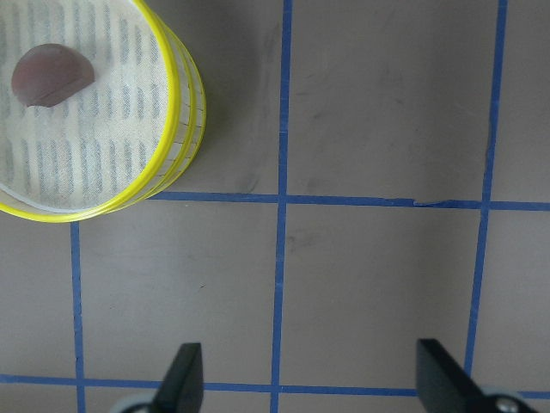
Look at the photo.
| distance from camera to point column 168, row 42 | 12.9 inches |
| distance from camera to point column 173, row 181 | 18.1 inches |
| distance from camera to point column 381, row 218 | 18.3 inches |
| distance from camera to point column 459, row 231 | 18.3 inches |
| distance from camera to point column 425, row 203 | 18.2 inches |
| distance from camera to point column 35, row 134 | 14.5 inches |
